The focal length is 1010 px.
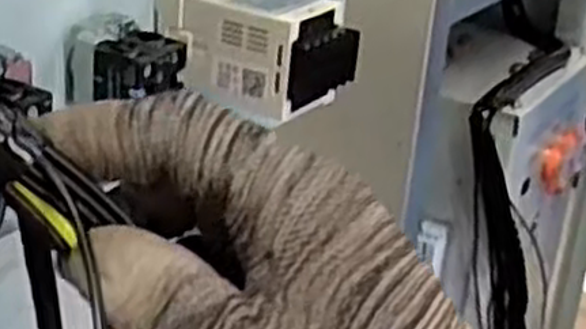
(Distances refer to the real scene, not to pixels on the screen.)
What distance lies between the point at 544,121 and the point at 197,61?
0.702m

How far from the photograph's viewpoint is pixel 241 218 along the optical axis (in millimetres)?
237

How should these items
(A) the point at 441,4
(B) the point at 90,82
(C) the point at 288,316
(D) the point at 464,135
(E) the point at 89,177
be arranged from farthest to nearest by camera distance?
1. (D) the point at 464,135
2. (A) the point at 441,4
3. (B) the point at 90,82
4. (E) the point at 89,177
5. (C) the point at 288,316

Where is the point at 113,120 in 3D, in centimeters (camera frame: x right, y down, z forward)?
(-4.4, -1.1, 24.3)

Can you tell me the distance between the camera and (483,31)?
116.4 cm

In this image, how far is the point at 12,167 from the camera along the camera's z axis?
0.780 ft

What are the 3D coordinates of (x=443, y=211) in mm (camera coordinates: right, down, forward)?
(150, 47, 1027)

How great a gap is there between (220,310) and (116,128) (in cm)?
5.3

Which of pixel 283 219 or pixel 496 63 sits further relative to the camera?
pixel 496 63

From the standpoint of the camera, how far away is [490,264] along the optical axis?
1.025m

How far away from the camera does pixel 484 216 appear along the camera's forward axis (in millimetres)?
1000

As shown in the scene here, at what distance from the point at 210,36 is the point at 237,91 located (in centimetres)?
2.8

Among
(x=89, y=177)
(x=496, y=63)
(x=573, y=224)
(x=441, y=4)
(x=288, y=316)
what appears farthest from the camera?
(x=573, y=224)

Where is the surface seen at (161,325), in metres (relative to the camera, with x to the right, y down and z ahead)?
(-0.029, 0.036, 0.224)

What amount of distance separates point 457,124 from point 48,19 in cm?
64.6

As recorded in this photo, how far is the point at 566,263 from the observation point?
1295 millimetres

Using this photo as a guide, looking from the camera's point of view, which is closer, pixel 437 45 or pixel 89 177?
pixel 89 177

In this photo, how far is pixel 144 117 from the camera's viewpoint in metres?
0.240

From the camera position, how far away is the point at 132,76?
39.3cm

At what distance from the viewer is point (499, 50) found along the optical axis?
3.768 ft

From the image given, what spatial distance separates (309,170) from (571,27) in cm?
100.0

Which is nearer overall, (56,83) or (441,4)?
(56,83)

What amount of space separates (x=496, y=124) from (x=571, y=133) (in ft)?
0.651
